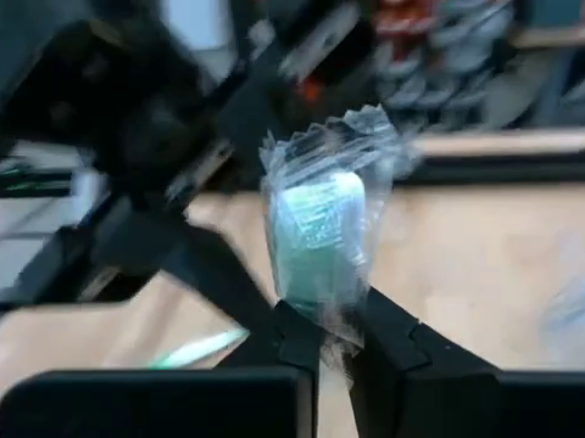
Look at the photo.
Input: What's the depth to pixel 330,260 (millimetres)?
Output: 84mm
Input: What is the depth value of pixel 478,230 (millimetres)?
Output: 440mm
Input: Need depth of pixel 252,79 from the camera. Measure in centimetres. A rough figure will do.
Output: 13cm
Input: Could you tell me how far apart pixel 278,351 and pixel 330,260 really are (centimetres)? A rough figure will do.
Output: 3cm
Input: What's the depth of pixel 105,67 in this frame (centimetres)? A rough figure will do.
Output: 13cm
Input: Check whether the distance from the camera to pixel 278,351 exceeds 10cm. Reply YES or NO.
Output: NO
